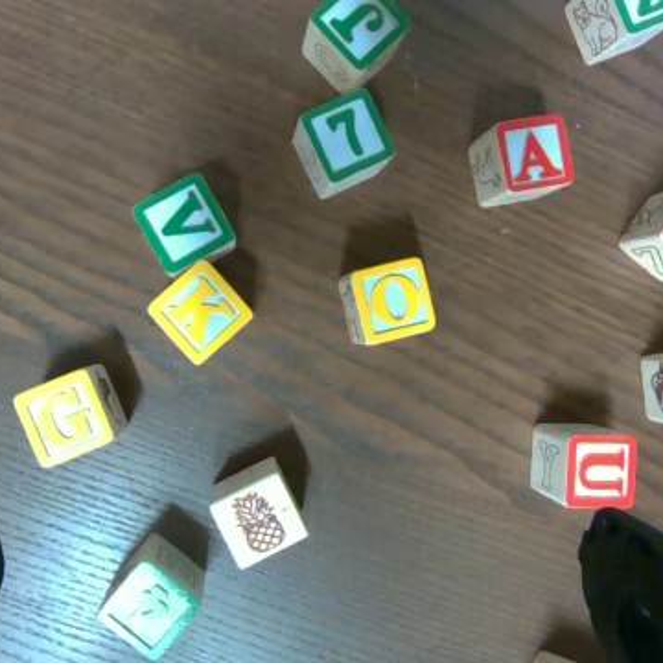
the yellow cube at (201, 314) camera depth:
23.1 cm
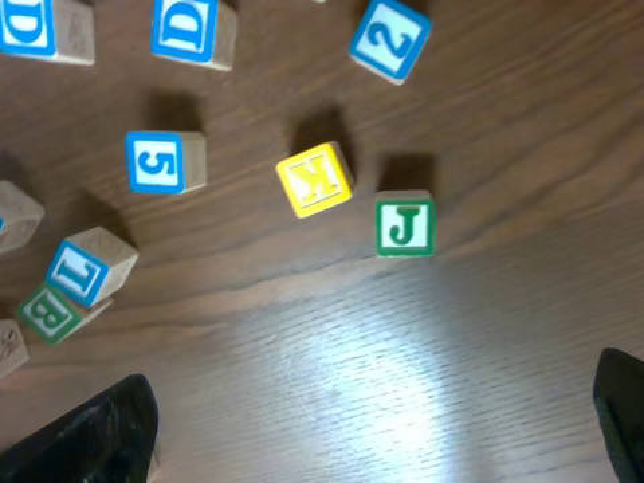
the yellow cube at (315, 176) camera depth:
21.7 cm
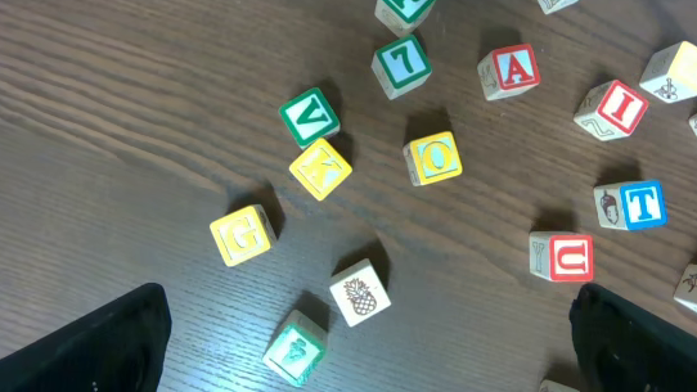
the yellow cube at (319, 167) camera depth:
26.9 cm
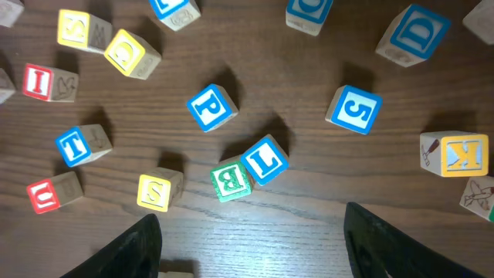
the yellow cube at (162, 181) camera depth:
22.2 cm
